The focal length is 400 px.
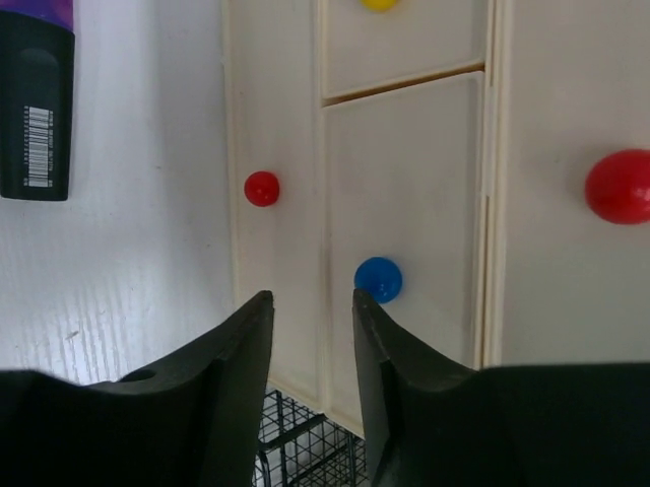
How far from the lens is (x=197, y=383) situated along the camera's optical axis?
0.222ft

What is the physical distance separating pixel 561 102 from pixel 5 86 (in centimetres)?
20.0

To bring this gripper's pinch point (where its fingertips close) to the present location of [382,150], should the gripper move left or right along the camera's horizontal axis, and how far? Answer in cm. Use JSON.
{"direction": "right", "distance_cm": 2.7}

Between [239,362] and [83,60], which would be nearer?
[239,362]

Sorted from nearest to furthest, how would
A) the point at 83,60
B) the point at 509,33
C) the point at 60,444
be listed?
1. the point at 60,444
2. the point at 509,33
3. the point at 83,60

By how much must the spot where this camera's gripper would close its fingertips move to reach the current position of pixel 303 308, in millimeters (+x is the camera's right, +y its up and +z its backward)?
(-7, -13, -56)

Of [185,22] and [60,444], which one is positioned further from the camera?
[185,22]

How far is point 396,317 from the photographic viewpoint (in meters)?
0.163

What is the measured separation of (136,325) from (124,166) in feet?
0.272

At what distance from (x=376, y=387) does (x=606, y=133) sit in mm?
90

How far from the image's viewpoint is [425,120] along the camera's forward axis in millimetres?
143

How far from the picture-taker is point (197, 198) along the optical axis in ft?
0.754

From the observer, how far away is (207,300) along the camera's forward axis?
24.0cm

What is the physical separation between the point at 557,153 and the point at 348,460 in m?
0.295

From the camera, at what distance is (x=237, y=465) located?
0.297 ft

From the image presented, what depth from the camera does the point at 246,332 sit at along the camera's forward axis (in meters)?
0.103

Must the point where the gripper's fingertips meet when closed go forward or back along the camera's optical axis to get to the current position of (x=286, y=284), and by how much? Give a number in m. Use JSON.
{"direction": "forward", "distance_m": 0.063}

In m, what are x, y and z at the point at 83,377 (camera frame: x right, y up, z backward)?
(-0.120, -0.065, -0.196)

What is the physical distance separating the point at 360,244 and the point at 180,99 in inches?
5.14

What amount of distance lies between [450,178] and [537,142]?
0.030m

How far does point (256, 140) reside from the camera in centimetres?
21.9

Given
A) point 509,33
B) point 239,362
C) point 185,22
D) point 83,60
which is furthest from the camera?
point 185,22

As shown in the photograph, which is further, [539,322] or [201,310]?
[201,310]

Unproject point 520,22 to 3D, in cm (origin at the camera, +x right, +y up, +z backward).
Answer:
(5.7, 6.6, -11.7)

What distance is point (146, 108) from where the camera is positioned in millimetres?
205

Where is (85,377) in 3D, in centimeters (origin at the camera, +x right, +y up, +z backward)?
(-12.0, -6.5, -19.7)

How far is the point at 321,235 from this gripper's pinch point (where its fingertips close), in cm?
4.7
